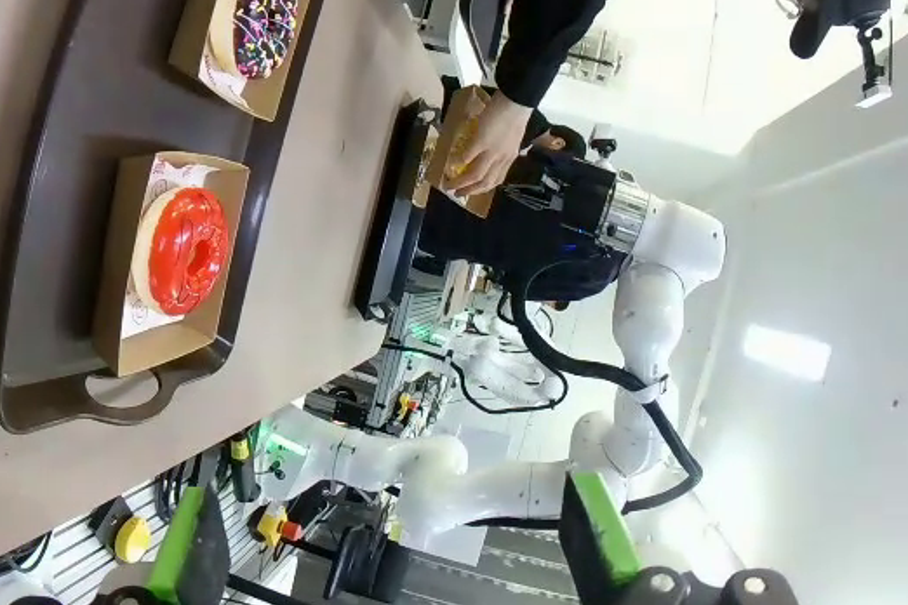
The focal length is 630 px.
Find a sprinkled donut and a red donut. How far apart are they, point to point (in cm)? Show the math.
Sprinkled donut: pixel (253, 30), depth: about 40.7 cm
Red donut: pixel (183, 242), depth: about 40.5 cm
Gap across the image: about 15.5 cm
Depth gap = 40.7 - 40.5 = 0.2 cm
Straight-line distance = sqrt(gap across the image^2 + depth gap^2) = sqrt(15.5^2 + 0.2^2) = 15.5 cm
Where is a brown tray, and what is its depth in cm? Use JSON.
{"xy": [113, 103], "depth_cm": 34.4}
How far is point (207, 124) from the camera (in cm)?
45.8
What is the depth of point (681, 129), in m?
4.600
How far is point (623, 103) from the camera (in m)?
4.687
